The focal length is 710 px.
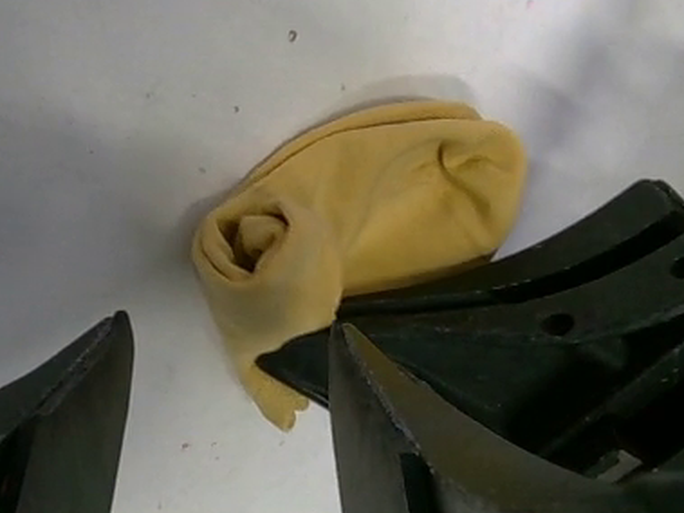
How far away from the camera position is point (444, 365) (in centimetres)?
19.5

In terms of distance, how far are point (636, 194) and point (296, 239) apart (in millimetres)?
100

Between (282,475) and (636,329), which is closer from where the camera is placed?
(636,329)

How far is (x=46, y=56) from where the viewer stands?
0.444 ft

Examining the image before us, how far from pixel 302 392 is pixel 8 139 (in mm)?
109

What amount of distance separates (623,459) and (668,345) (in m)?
0.032

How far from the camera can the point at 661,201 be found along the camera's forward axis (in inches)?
7.91

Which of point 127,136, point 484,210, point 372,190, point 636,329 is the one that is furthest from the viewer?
point 484,210

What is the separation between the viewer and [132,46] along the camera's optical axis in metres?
0.147

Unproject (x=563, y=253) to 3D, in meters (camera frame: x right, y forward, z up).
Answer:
(0.062, 0.206, 0.001)

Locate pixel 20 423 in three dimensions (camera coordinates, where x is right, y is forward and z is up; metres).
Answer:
(-0.040, 0.084, -0.021)

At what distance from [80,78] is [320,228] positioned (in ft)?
0.226

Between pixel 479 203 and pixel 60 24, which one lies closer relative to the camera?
pixel 60 24

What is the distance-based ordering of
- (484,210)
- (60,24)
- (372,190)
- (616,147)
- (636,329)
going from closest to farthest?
1. (60,24)
2. (636,329)
3. (372,190)
4. (484,210)
5. (616,147)

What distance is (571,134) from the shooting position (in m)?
0.291

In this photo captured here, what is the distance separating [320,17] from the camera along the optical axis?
179 millimetres

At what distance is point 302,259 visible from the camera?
17.3 cm

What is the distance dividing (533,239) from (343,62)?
14.9 cm

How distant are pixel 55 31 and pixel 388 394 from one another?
96 mm

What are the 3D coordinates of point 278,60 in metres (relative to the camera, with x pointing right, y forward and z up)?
(-0.016, 0.176, 0.049)

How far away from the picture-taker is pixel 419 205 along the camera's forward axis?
21.5cm

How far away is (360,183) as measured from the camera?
7.71 inches
